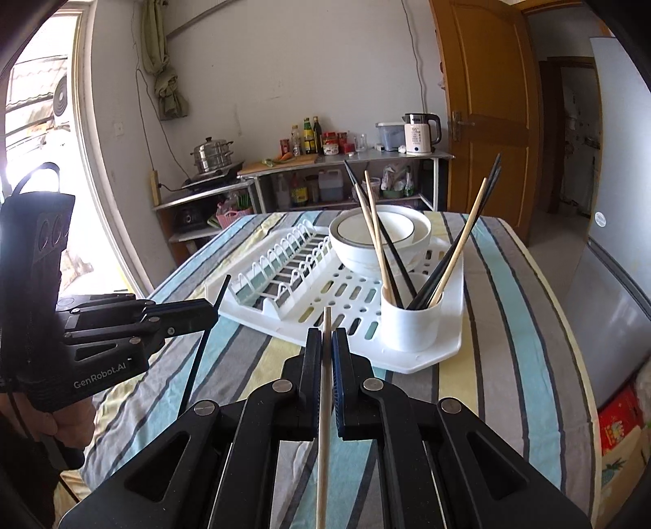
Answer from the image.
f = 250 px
### Assess if point column 503, row 125 is at a larger distance from the camera than point column 339, row 251. Return JSON.
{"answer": true}

### How much distance lies between point column 171, row 335 and point column 368, row 333, point to point? Give it in cm. Return JSON.
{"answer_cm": 22.0}

### How far from point column 339, row 251 is point column 355, row 436? Give it in cm. Return JSON.
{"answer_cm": 29.2}

### What's the range from the camera to point column 314, row 188? Give it in cm. Return JSON.
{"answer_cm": 161.5}

